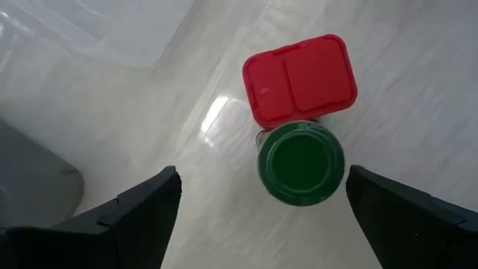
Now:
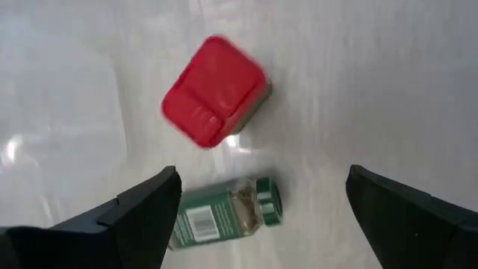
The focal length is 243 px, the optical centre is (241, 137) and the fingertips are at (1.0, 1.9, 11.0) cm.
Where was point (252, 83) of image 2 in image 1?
[341, 99]
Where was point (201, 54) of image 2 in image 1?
[315, 43]
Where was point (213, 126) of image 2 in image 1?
[284, 109]
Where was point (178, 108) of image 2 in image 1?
[261, 71]
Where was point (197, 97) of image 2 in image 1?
[287, 75]
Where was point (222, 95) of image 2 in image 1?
[310, 89]
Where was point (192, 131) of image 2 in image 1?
[258, 99]
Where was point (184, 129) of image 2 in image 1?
[254, 92]
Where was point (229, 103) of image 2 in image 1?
[311, 100]
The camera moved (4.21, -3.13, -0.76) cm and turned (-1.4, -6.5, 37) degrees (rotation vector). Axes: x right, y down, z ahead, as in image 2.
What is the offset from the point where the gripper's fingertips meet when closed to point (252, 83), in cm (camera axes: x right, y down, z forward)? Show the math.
Same point in image 1: (341, 99)
Lens distortion: small
Without the rotation = (341, 99) rotated by (1.4, 6.5, -37) degrees = (325, 27)
Parallax in x = 325 − 252 = 73 px
Pixels from centre = 325 − 241 = 84 px
Depth = (focal length × move right − pixels from centre × move ahead) ÷ parallax = (243 × 4.21 − 84 × (-0.76)) ÷ 73 = (1023.03 − (-63.84)) ÷ 73 = 1086.87 ÷ 73 = 14.9 cm
Right of the camera = (x − centre x) × depth ÷ focal length = (252 − 241) × 14.9 ÷ 243 = 0.7 cm
Down from the camera = (y − centre y) × depth ÷ focal length = (83 − 137) × 14.9 ÷ 243 = -3.3 cm
Offset = (right, down, depth) − fingertips = (0.7, -3.3, 14.9) − (1.0, 1.9, 11.0) = (-0.3, -5.2, 3.9) cm
Between the fingers? no
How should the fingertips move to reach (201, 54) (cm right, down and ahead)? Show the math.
Same point in image 1: (315, 43)
Lens distortion: small
Without the rotation = (315, 43) rotated by (1.4, 6.5, -37) degrees = (268, -1)
Parallax in x = 268 − 201 = 67 px
Pixels from centre = 268 − 241 = 27 px
Depth = (focal length × move right − pixels from centre × move ahead) ÷ parallax = (243 × 4.21 − 27 × (-0.76)) ÷ 67 = (1023.03 − (-20.52)) ÷ 67 = 1043.55 ÷ 67 = 15.6 cm
Right of the camera = (x − centre x) × depth ÷ focal length = (201 − 241) × 15.6 ÷ 243 = -2.6 cm
Down from the camera = (y − centre y) × depth ÷ focal length = (54 − 137) × 15.6 ÷ 243 = -5.3 cm
Offset = (right, down, depth) − fingertips = (-2.6, -5.3, 15.6) − (1.0, 1.9, 11.0) = (-3.6, -7.2, 4.6) cm
Between the fingers? no
